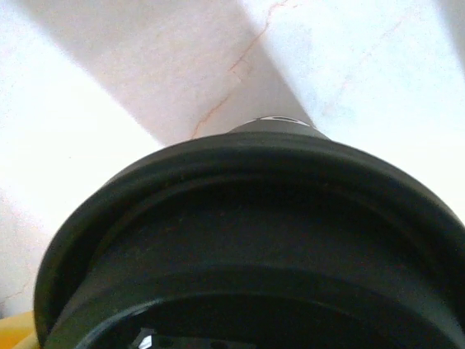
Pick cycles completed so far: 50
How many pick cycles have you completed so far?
50 pick cycles

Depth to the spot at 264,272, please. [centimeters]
4.3 cm

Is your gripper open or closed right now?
I can't tell, because no gripper fingers can be clearly made out in this view.

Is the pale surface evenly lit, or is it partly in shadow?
It is partly in shadow, with bright patches beside darker bands.

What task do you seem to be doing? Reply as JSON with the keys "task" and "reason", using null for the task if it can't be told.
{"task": null, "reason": "a black rounded object fills much of the view and no clear action can be seen"}

